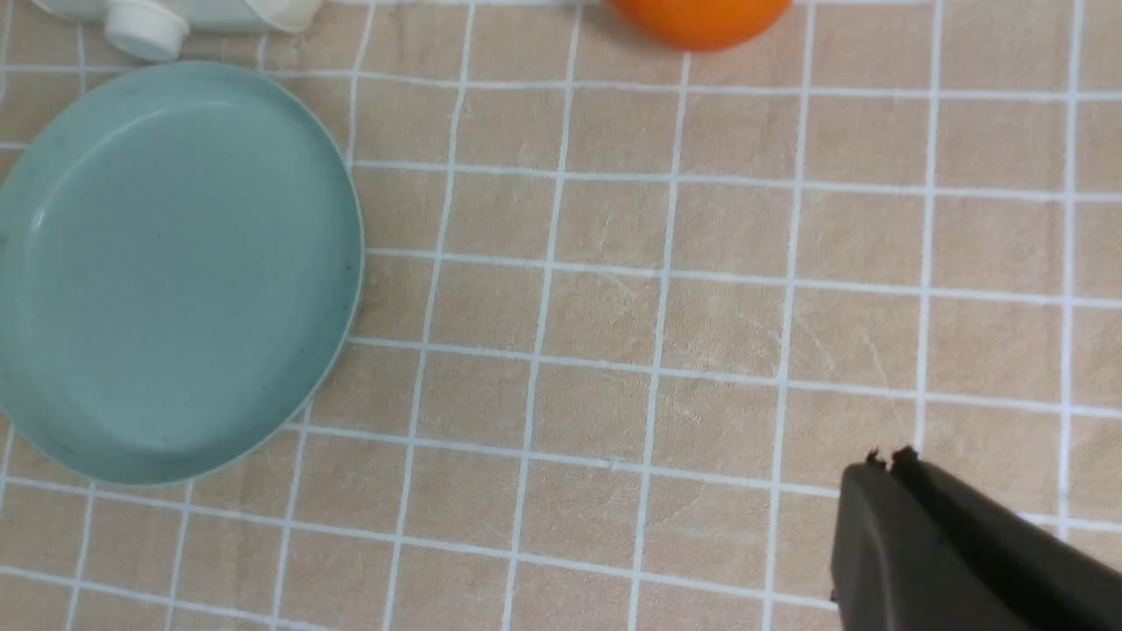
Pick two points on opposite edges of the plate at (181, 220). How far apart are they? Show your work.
Real size ≈ 18.4 cm
Edge pixels: (181, 63), (181, 479)
Size in pixels = 479 - 63 = 416 px
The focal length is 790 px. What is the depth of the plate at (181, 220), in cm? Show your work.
Depth = focal length · real size / size in pixels = 790 · 18.4 / 416 = 34.9 cm
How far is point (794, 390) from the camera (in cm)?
30.1
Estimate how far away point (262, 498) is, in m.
0.337
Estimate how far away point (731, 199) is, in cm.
31.6
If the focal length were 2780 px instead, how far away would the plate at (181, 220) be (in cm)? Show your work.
Depth = focal length · real size / size in pixels = 2780 · 18.4 / 416 = 123.0 cm
